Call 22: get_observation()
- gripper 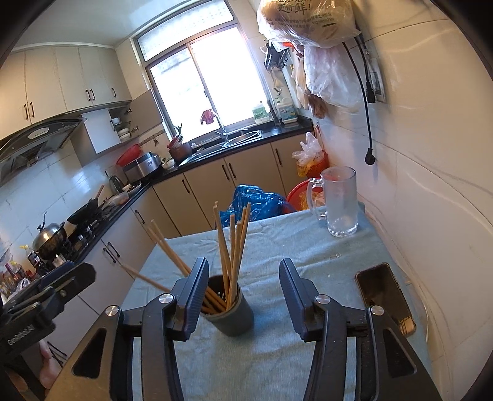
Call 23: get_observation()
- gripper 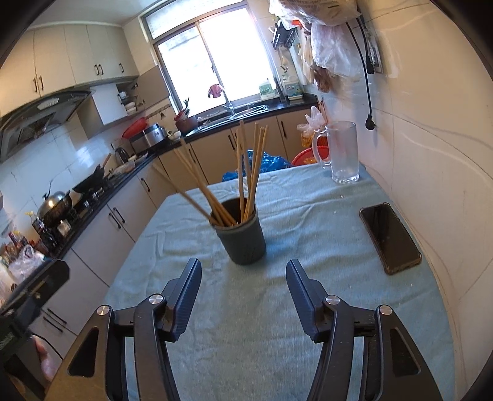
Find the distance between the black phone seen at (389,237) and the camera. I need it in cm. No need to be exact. 26 cm
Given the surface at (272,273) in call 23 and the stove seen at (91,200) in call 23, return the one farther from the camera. the stove seen at (91,200) in call 23
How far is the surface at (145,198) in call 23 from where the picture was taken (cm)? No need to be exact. 135 cm
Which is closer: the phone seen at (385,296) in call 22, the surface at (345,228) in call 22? the phone seen at (385,296) in call 22
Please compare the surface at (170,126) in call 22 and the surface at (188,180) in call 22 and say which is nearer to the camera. the surface at (188,180) in call 22
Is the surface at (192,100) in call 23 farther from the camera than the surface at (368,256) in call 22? yes
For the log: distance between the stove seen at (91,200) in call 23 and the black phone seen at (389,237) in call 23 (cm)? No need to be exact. 151 cm
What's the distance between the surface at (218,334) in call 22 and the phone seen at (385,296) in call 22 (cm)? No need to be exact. 32 cm
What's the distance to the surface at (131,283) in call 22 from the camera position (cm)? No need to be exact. 109 cm
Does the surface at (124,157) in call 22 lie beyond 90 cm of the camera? yes
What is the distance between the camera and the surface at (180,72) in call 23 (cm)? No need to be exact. 159 cm
